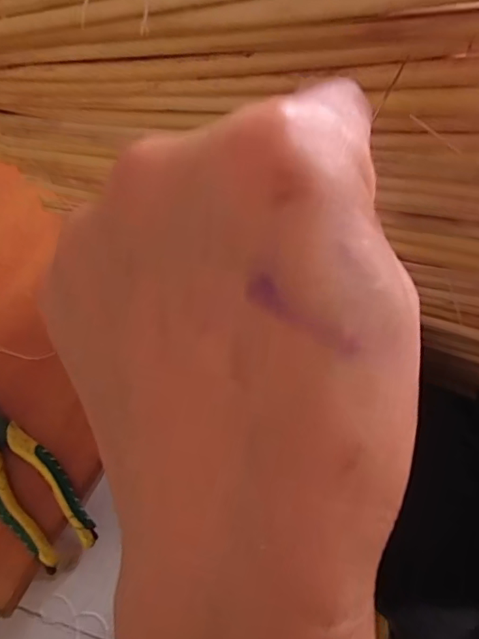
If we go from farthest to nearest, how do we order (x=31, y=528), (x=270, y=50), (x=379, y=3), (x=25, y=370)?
(x=25, y=370) > (x=31, y=528) > (x=270, y=50) > (x=379, y=3)

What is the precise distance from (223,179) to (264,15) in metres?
0.117

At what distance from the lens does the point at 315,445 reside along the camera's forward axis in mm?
79

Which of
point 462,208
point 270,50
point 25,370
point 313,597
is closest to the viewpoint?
point 313,597

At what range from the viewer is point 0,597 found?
37.3 cm

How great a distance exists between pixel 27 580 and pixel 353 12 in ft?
1.414

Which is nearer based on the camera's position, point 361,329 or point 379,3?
point 361,329

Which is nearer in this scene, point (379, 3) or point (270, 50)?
point (379, 3)

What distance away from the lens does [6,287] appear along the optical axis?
19.05 inches

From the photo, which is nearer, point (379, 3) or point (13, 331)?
point (379, 3)

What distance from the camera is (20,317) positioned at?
474 millimetres

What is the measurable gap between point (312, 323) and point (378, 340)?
13mm

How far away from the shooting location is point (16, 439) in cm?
41.2

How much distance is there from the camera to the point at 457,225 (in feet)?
0.722

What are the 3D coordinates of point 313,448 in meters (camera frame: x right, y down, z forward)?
(0.012, 0.020, 0.079)

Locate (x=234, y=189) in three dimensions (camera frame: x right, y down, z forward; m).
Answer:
(-0.001, -0.021, 0.082)

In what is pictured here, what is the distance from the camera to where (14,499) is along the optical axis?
38.8cm

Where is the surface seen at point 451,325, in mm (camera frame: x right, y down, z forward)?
(124, 4, 297)

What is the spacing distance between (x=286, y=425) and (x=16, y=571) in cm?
40.4

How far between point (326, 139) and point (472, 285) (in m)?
0.199

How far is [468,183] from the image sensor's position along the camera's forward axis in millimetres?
194

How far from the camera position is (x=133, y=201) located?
92 millimetres

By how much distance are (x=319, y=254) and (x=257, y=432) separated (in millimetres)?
30
